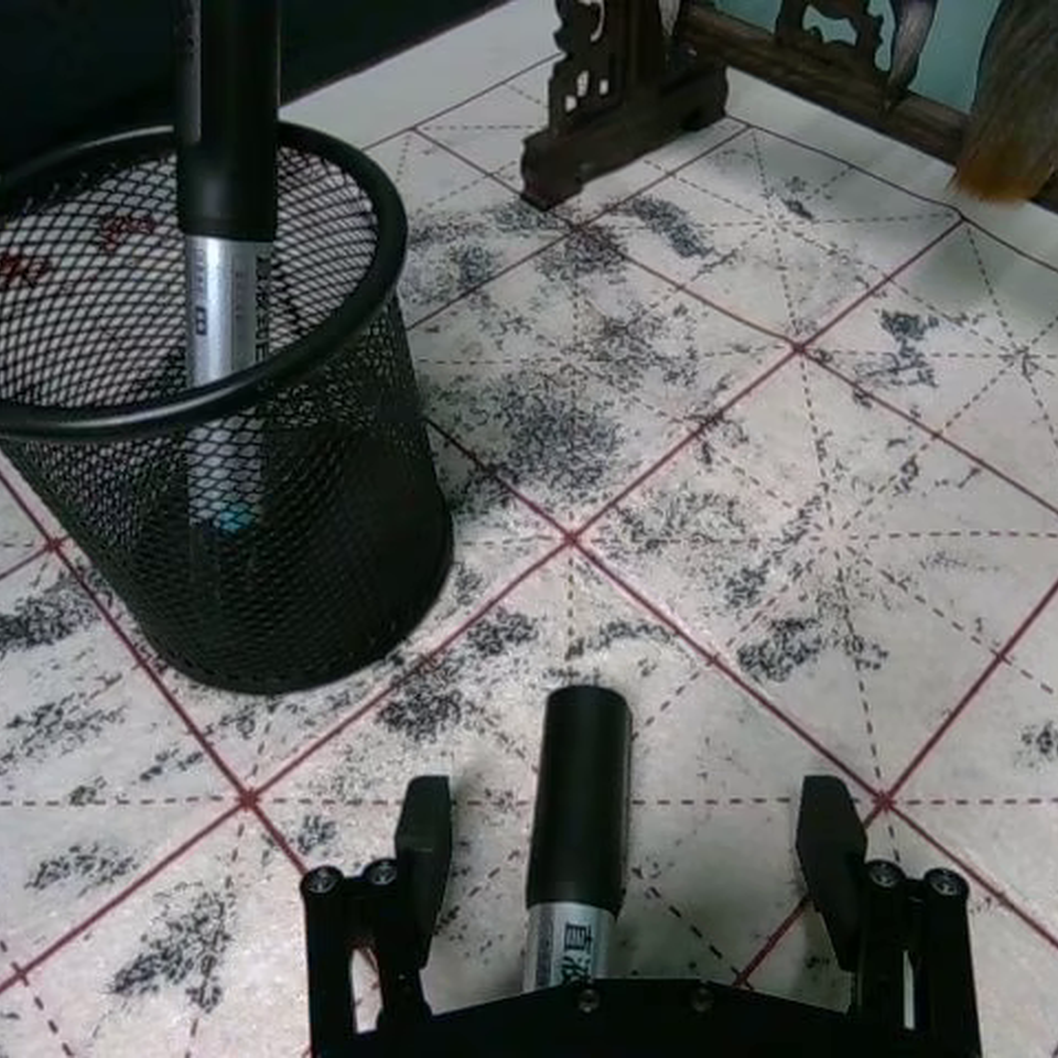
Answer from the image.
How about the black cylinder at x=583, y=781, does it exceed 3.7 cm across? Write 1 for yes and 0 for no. 0
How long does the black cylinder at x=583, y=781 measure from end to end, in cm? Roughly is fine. 4 cm
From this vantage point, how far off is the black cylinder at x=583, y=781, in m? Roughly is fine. 0.18 m
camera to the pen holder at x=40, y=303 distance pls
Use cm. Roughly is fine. 18 cm
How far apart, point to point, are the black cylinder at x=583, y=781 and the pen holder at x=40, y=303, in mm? 152 mm
